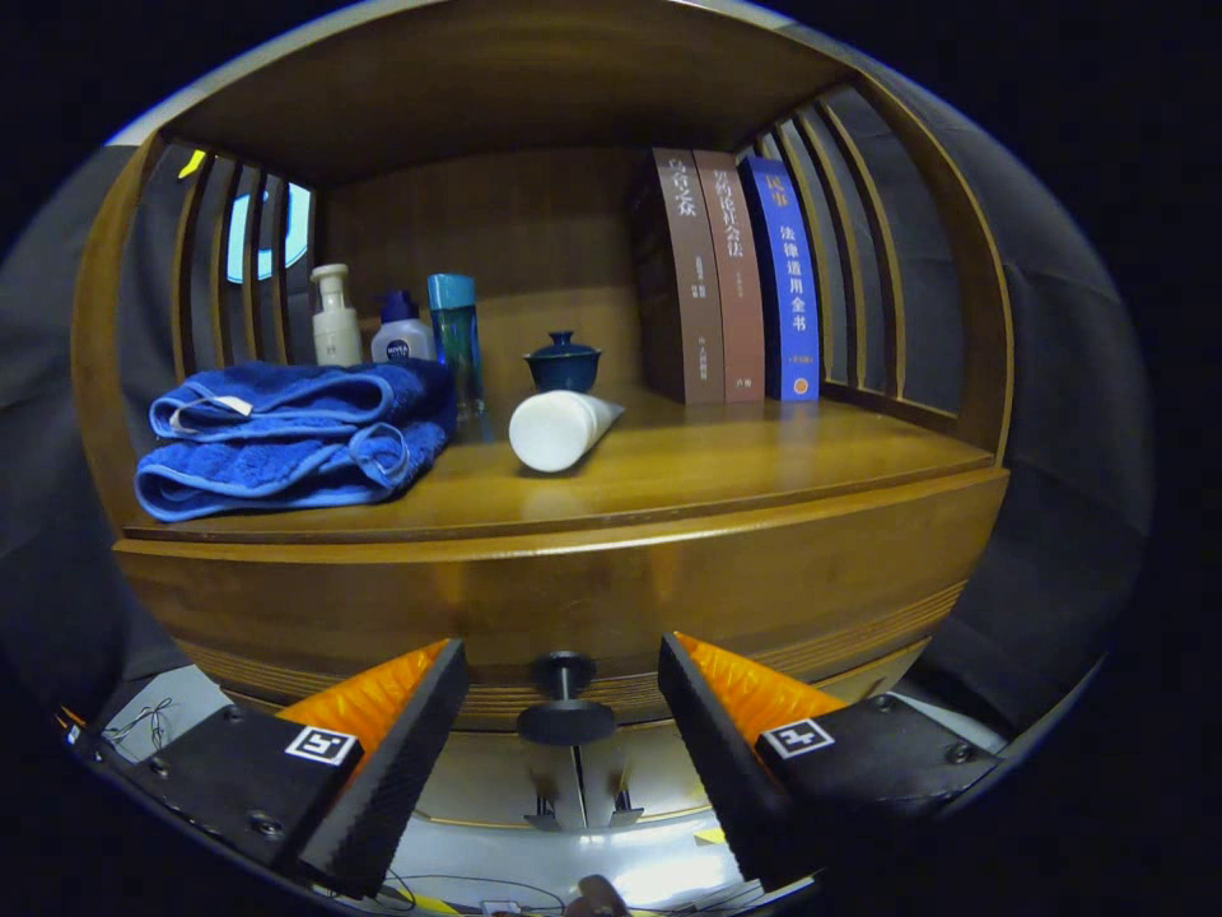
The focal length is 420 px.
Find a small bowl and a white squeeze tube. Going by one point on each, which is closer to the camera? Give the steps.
Small bowl: at (564, 364), depth: about 34.3 cm
White squeeze tube: at (564, 418), depth: about 17.5 cm
Comparison: 17.5 < 34.3
Answer: white squeeze tube
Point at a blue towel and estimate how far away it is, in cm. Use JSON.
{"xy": [287, 462], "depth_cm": 16.0}
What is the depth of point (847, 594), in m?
0.143
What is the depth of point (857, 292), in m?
0.243
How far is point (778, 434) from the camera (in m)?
0.222
